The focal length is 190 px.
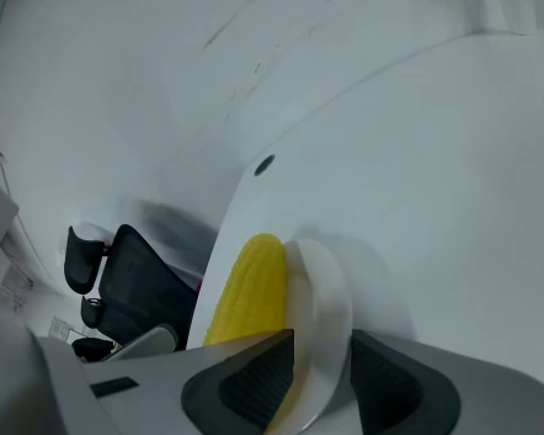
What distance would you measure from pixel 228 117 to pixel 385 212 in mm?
536

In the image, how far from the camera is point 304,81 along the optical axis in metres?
0.430

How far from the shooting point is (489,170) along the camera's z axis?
0.078 metres

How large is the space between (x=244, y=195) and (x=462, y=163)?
16.44 inches

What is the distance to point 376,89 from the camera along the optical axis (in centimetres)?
30.3

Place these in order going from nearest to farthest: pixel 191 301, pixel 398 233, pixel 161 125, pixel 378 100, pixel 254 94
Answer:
pixel 398 233 < pixel 378 100 < pixel 254 94 < pixel 161 125 < pixel 191 301

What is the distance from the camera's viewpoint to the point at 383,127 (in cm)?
20.8

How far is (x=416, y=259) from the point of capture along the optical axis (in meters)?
0.094

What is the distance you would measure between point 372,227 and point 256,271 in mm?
99

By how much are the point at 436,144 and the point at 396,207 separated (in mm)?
83

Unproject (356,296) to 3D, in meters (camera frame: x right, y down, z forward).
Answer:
(0.057, 0.055, 0.112)

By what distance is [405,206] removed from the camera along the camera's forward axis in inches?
4.83

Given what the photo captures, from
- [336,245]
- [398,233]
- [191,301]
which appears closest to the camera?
[398,233]

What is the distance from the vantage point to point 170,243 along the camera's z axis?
3.360 ft

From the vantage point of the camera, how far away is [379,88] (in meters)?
0.295

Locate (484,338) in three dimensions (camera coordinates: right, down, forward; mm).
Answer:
(98, 57, 40)

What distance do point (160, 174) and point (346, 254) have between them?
0.771 m

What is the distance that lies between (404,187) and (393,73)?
368 millimetres

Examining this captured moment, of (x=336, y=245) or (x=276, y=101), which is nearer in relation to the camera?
(x=336, y=245)

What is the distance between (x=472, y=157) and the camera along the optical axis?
0.309ft

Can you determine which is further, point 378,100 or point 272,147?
point 272,147

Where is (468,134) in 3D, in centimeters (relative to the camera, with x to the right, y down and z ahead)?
(17.2, -8.5, 10.6)

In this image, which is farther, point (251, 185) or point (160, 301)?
point (160, 301)
